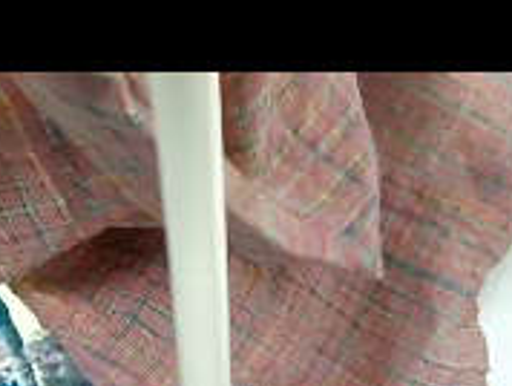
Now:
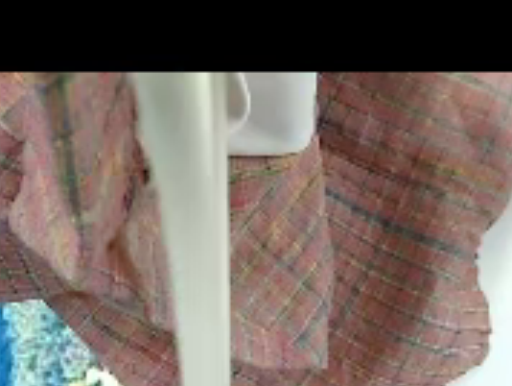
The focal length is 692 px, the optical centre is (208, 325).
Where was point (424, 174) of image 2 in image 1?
[429, 210]
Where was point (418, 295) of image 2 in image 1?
[420, 332]
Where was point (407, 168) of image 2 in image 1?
[411, 204]
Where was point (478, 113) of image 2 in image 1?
[485, 152]
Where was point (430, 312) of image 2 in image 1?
[432, 350]
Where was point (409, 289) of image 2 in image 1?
[412, 326]
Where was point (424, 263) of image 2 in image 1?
[427, 301]
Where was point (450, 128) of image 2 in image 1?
[456, 165]
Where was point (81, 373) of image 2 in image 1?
moved
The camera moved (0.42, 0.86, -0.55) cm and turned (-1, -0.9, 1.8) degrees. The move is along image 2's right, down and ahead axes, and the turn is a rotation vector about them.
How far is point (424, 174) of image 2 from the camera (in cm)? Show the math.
Same point in image 1: (429, 210)
Lens distortion: small
With the camera's turn undone = (429, 210) rotated by (1, 0.9, -1.8) degrees = (438, 190)
Disparity in y = 190 - 174 = 16 px
Pixels from centre = 190 - 325 = -135 px
Depth = (focal length * move down - pixels from centre * move ahead) / disparity = (692 * 0.86 - (-135) * (-0.55)) / 16 = (595.12 - 74.25) / 16 = 520.87 / 16 = 32.6 cm
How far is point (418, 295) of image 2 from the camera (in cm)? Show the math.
Same point in image 1: (420, 332)
Lens distortion: small
With the camera's turn undone = (420, 332) rotated by (1, 0.9, -1.8) degrees = (432, 313)
Disparity in y = 313 - 295 = 18 px
Pixels from centre = 313 - 325 = -12 px
Depth = (focal length * move down - pixels from centre * move ahead) / disparity = (692 * 0.86 - (-12) * (-0.55)) / 18 = (595.12 - 6.6) / 18 = 588.52 / 18 = 32.7 cm
